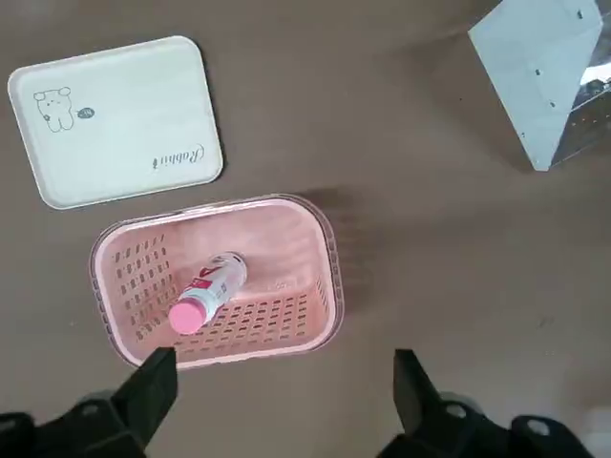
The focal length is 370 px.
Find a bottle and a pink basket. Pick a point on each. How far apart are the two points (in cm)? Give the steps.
Bottle: at (221, 277), depth ≈ 50.2 cm
Pink basket: at (287, 310), depth ≈ 56.1 cm
Gap in the image plane ≈ 10.3 cm
Depth gap = 56.1 − 50.2 = 5.9 cm
Distance = √(gap in the image plane² + depth gap²) = √(10.3² + 5.9²) = 11.9 cm
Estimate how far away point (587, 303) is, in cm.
61.2
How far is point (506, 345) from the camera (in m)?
0.630
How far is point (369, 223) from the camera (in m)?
0.599
